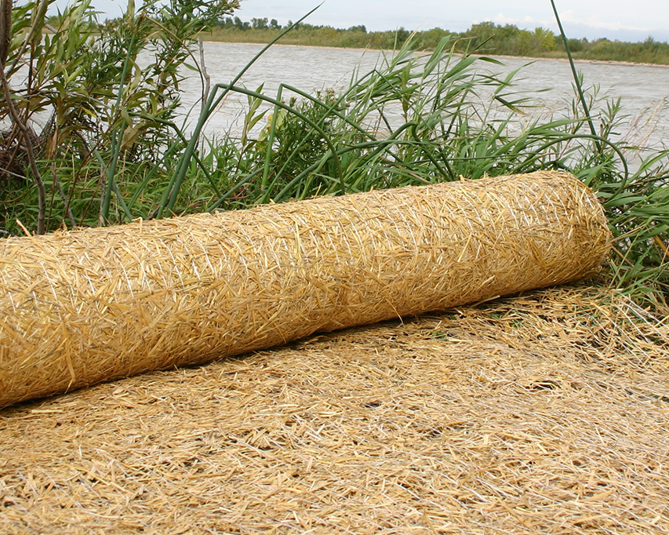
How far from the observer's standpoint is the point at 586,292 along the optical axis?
255 cm

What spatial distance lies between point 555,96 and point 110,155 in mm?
2249

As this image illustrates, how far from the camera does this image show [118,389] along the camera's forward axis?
176 centimetres

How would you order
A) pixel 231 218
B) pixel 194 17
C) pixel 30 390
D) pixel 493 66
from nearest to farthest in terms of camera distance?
pixel 30 390, pixel 231 218, pixel 194 17, pixel 493 66

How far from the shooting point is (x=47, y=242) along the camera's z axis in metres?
1.80

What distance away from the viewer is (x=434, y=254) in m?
2.14

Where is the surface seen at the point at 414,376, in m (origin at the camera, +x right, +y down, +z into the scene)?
(0.21, 0.28, 1.87)

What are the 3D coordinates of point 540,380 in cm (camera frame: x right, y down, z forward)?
(55, 30, 190)

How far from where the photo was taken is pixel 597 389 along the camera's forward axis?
188 cm

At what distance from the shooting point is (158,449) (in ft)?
4.81

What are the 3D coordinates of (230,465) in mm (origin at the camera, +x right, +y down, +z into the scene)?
(-205, 392, 1415)

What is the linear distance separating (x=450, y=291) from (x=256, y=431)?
0.90 m

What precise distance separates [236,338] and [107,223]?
83 centimetres

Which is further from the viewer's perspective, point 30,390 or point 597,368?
point 597,368

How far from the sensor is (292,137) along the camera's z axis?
2879 millimetres

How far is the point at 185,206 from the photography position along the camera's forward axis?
290cm

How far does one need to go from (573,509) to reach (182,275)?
1.06 metres

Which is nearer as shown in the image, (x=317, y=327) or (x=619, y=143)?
(x=317, y=327)

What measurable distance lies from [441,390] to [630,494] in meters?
0.53

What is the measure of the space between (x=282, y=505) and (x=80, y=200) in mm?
1900

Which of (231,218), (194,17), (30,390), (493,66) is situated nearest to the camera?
(30,390)

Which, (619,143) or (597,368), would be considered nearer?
(597,368)

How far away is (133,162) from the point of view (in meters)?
3.30
